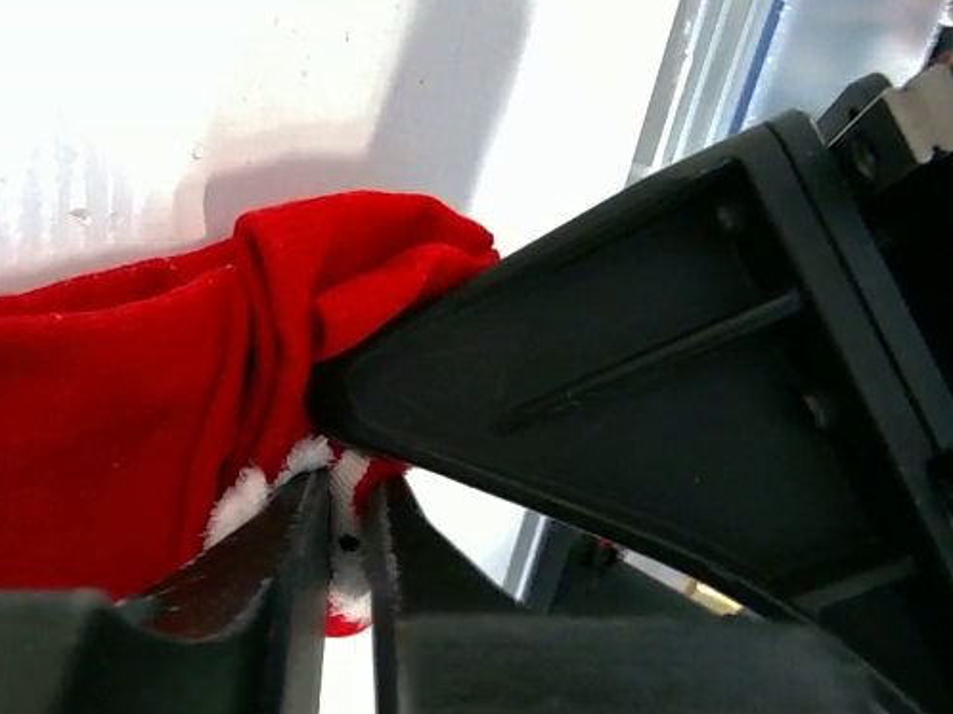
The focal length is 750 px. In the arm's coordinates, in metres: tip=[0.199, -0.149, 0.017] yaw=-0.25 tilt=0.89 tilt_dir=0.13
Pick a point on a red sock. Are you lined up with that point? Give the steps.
Red sock: at (25, 439)
Spot straight below the gripper: (301, 441)
Offset right in the image ≈ -0.056 m
Offset up in the image ≈ 0.037 m
Image right, in the arm's axes = (cos(yaw), sin(yaw)) = (cos(-0.25), sin(-0.25)) = (0.969, -0.247)
Image up, in the arm's axes = (-sin(yaw), cos(yaw)) = (0.247, 0.969)
Move = offset right × image right + offset up × image up = -0.056 × (0.969, -0.247) + 0.037 × (0.247, 0.969) = (-0.045, 0.050) m
Goal = tip + move = (0.199, -0.149) + (-0.045, 0.050) = (0.154, -0.099) m
Distance to move = √((-0.045)² + 0.050²) = 0.067 m
Lined up (within 0.02 m)? 0.067 ≥ 0.02, so no
